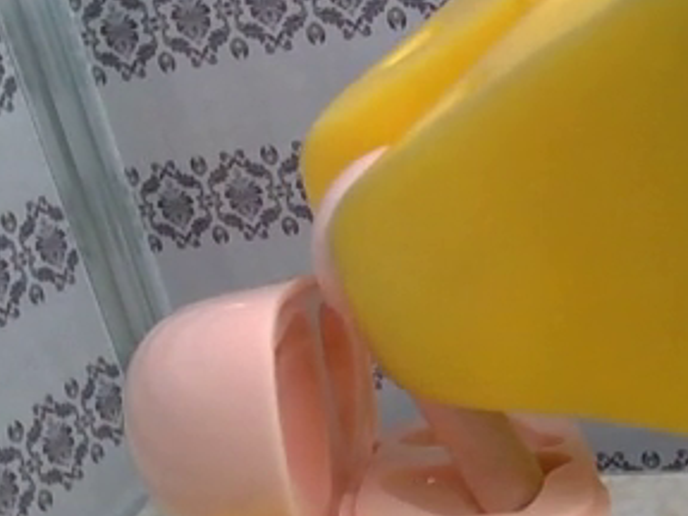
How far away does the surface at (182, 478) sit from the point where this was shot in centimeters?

Depth: 6.9 cm.

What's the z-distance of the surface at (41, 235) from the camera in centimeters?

Roughly 72.3 cm.

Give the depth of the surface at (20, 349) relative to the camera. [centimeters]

Around 69.5 cm.

